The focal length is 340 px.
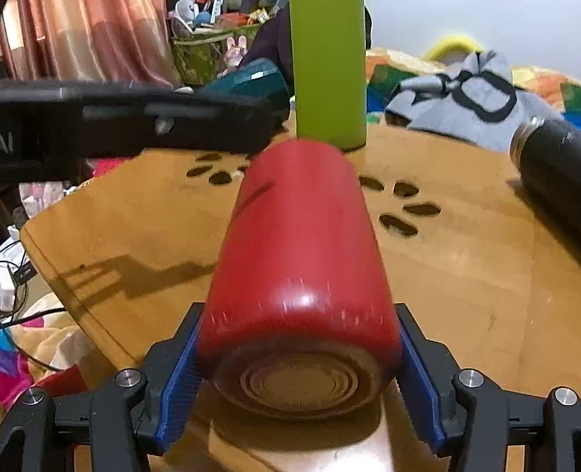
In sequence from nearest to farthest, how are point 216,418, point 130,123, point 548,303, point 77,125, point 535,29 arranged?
point 77,125
point 130,123
point 216,418
point 548,303
point 535,29

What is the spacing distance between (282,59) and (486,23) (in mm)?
1117

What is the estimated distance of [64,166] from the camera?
0.206 ft

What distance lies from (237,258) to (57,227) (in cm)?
21.8

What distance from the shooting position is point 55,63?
1275 mm

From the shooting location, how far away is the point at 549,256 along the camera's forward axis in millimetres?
166

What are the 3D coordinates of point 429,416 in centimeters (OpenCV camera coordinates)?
(3.3, 4.3, 6.9)

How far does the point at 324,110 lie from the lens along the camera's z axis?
0.273 meters

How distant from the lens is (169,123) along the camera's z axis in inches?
3.68

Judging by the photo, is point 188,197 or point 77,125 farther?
point 188,197

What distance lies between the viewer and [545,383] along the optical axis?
10.7 centimetres

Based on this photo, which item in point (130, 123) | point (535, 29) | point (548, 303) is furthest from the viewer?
point (535, 29)

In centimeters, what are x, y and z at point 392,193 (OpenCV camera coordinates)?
(7.1, -2.9, 23.4)

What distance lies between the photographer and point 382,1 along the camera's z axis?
4.702 feet

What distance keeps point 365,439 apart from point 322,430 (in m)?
0.015

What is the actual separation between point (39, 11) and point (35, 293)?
1570 mm

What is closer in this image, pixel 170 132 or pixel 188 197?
pixel 170 132

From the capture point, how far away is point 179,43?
169.3 cm

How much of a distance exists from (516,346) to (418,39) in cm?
179.7

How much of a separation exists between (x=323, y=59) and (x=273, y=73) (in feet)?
0.263

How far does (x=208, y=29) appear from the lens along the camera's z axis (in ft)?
5.152

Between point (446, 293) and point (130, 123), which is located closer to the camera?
point (130, 123)

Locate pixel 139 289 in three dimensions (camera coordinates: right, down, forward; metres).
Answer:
(-0.081, 0.029, 0.171)
